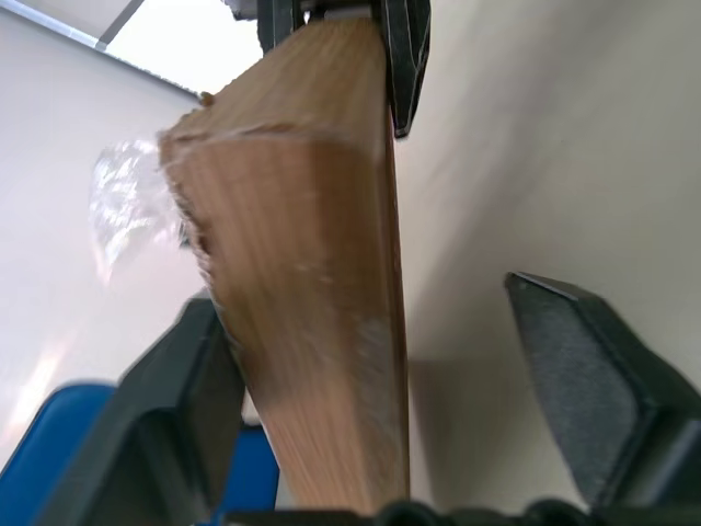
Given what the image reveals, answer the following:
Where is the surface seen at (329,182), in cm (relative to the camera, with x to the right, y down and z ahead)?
(-0.3, -1.2, 6.2)

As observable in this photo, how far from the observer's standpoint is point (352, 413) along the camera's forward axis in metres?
0.087

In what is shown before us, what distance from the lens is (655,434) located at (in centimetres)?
6.4

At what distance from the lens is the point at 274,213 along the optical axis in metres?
0.064

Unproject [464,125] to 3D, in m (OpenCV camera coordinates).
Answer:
(0.068, -0.083, 0.256)

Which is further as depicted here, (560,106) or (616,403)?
(560,106)

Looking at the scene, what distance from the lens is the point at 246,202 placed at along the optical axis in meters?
0.064

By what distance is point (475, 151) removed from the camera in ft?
0.765

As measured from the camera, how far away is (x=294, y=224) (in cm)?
6.5

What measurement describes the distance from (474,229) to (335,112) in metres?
0.153

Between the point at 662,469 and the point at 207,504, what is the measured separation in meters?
0.074

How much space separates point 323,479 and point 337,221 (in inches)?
2.94

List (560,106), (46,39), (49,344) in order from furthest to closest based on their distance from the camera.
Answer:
(46,39), (49,344), (560,106)

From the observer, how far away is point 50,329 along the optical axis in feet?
2.174

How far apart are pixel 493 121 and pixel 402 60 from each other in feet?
0.387

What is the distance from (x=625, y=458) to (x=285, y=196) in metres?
0.066

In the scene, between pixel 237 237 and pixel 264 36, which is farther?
pixel 264 36

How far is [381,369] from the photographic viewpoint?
0.084 m

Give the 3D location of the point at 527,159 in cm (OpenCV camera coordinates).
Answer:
(7.7, -4.6, 18.8)

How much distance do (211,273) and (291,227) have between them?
0.62 inches

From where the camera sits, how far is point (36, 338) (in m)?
0.650

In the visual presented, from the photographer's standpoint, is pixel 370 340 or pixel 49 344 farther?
pixel 49 344

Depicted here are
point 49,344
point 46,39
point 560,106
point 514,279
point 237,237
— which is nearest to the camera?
point 237,237
